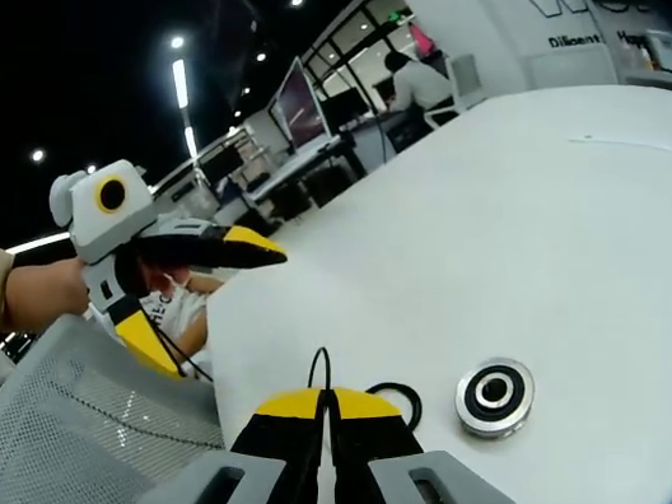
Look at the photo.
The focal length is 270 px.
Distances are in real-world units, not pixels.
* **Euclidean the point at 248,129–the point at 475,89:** 4.04 m
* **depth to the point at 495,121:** 0.52 m
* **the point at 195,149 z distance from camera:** 4.07 m
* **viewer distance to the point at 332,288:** 0.30 m
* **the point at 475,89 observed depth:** 1.45 m
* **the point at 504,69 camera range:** 1.35 m
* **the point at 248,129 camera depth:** 4.37 m
